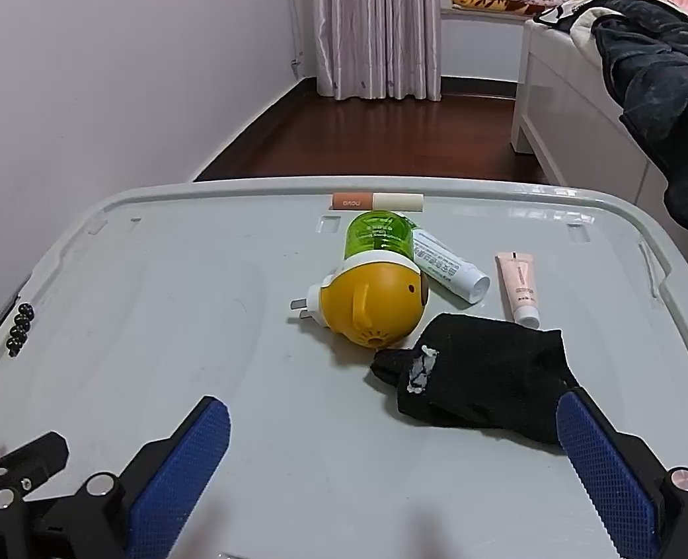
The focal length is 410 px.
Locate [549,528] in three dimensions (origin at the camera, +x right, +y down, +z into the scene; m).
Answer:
(0.096, 0.122, 0.152)

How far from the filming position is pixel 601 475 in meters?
0.07

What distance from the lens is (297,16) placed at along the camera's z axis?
159.1cm

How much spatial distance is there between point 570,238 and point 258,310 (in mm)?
270

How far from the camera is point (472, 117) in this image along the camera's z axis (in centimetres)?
159.3

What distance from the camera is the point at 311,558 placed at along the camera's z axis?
0.16 m

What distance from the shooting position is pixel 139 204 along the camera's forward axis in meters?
0.43

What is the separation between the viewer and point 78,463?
7.85 inches

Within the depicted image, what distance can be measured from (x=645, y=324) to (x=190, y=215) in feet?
1.40

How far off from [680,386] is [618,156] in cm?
46.6

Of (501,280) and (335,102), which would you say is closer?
(501,280)

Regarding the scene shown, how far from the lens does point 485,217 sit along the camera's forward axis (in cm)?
35.0

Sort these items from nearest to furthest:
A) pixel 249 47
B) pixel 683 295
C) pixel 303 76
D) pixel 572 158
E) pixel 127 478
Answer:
pixel 127 478
pixel 683 295
pixel 572 158
pixel 249 47
pixel 303 76

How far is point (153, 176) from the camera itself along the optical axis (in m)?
0.92

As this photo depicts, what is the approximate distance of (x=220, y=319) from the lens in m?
0.29

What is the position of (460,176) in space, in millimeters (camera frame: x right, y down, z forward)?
(357, -325, 1201)

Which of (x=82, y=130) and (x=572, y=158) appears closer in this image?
(x=82, y=130)

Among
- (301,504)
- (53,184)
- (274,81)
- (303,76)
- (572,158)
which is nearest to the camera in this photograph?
(301,504)

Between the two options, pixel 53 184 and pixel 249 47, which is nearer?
pixel 53 184

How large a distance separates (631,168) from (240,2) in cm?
130.5

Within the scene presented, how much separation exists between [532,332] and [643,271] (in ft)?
0.55

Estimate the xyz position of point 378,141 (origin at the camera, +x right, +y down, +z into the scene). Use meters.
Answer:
(0.119, -0.510, 1.441)

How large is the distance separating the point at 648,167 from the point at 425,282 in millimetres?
422
